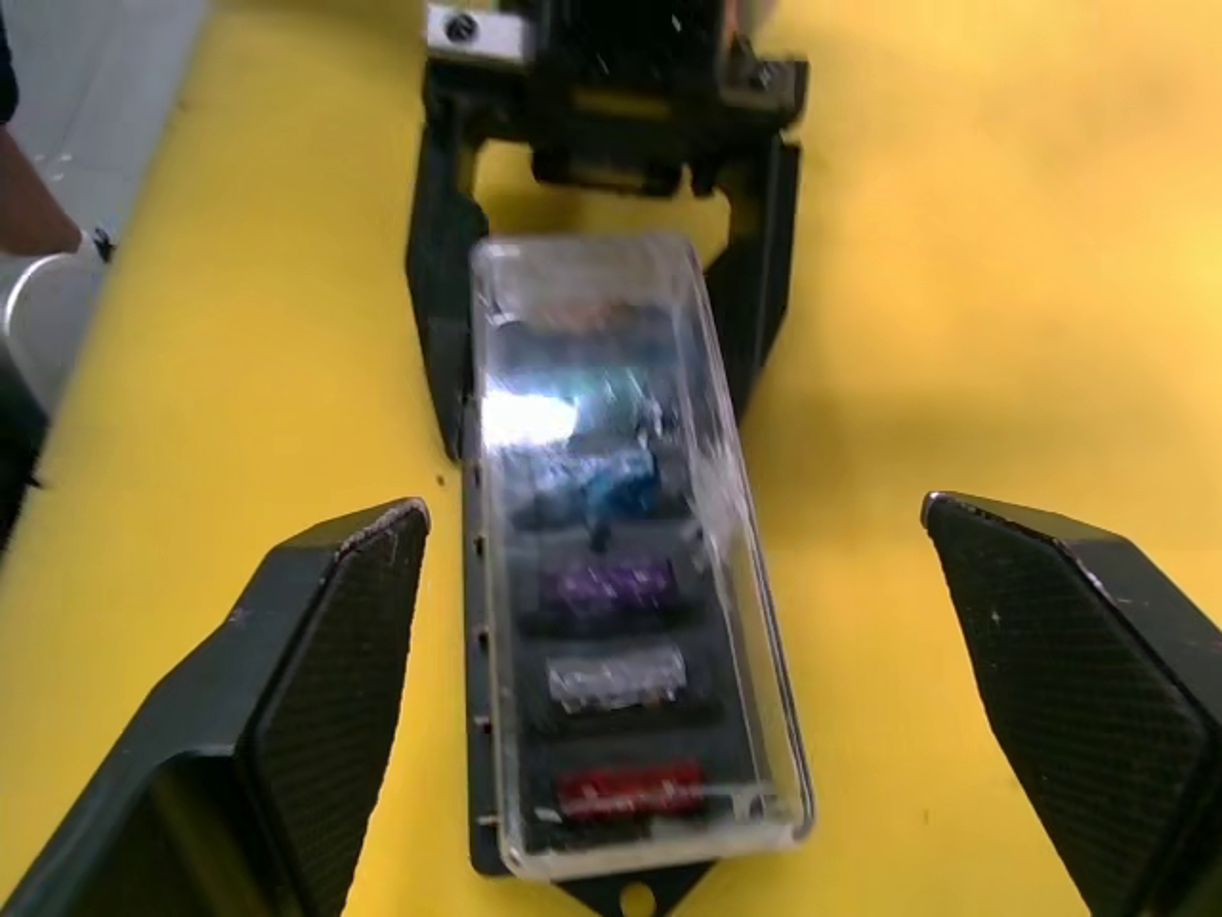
Tip to tip, the small fuses measures about 21 mm.
The estimated depth of the small fuses from the camera is 116 mm.
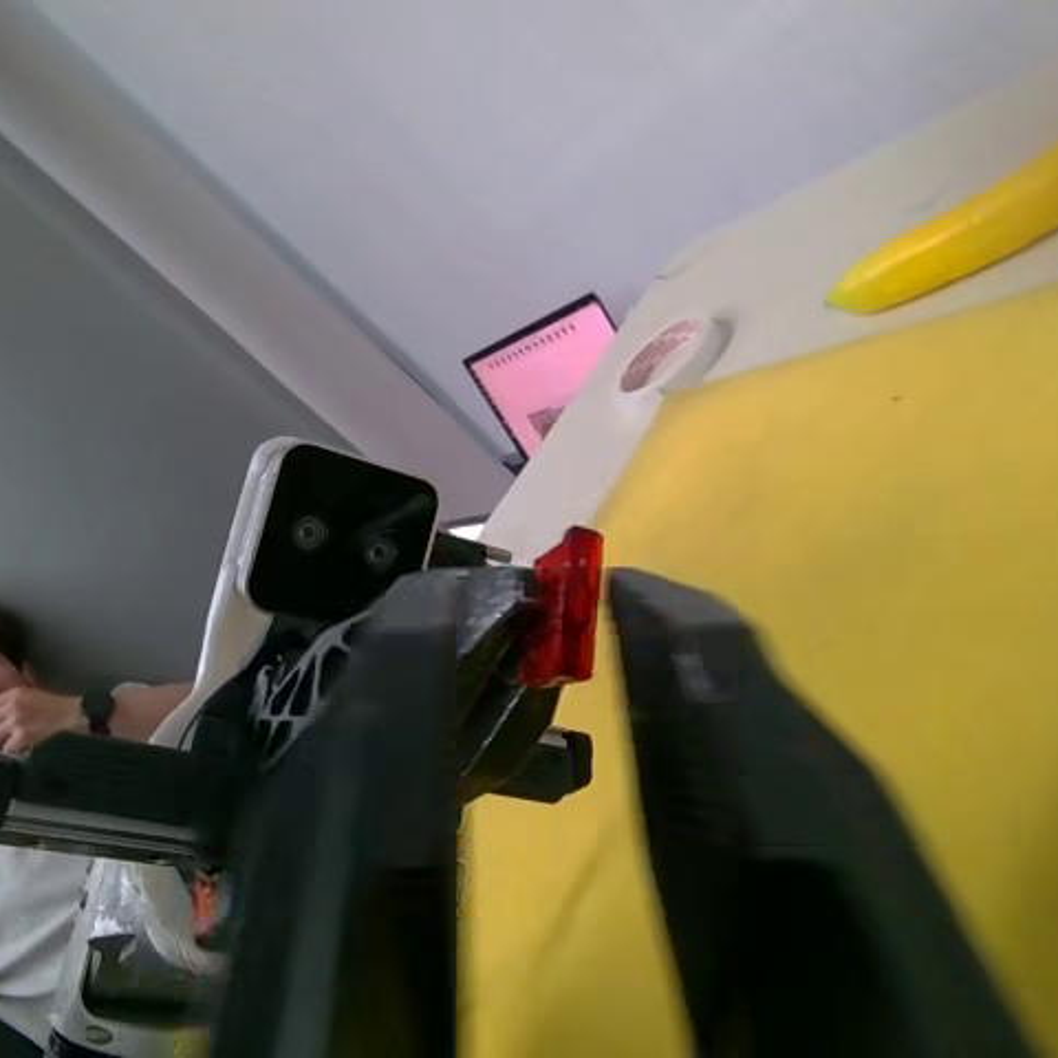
Tip to tip, the red fuse measures about 18 mm.
The estimated depth of the red fuse from the camera is 97 mm.
